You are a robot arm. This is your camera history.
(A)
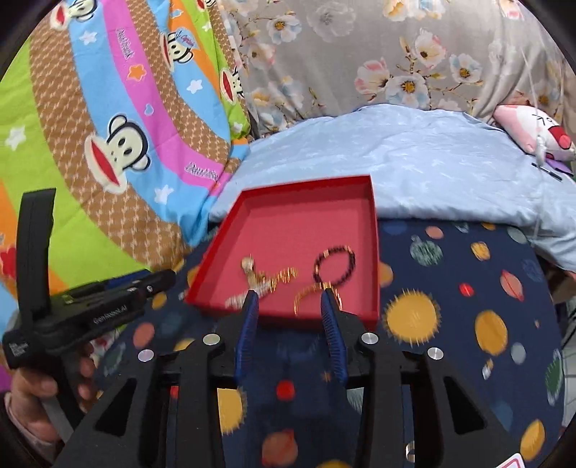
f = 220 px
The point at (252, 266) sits 328mm from the camera.
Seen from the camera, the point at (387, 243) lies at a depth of 321mm.
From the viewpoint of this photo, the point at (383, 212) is 353mm away.
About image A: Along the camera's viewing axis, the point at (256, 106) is 990mm out.
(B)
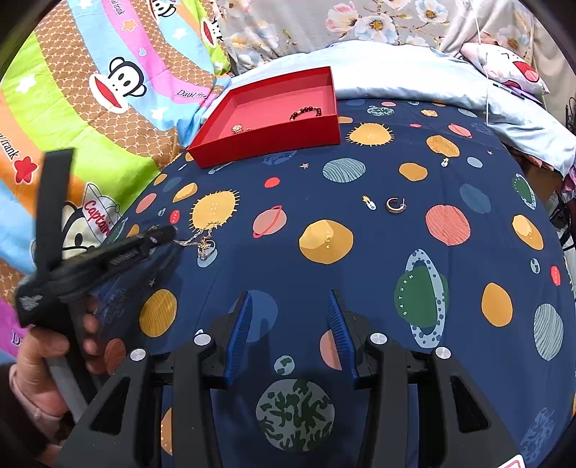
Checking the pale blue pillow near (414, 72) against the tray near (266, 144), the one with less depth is the tray.
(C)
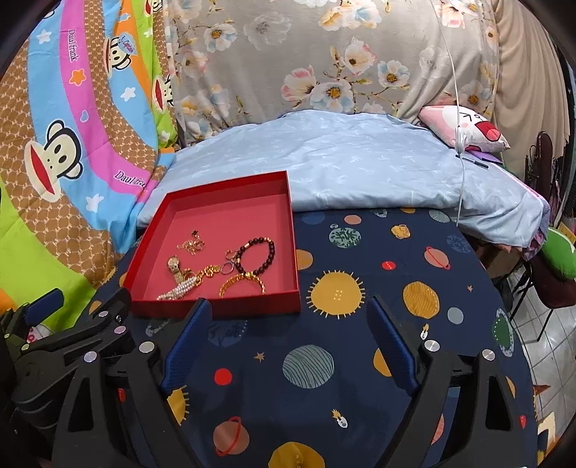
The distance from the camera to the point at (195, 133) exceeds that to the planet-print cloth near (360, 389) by 870mm.
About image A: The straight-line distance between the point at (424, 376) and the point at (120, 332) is 450mm.
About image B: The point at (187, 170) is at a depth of 372mm.
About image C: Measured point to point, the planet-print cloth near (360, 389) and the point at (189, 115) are 1271mm apart.
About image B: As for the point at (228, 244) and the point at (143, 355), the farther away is the point at (228, 244).
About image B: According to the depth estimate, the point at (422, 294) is 135mm from the camera.
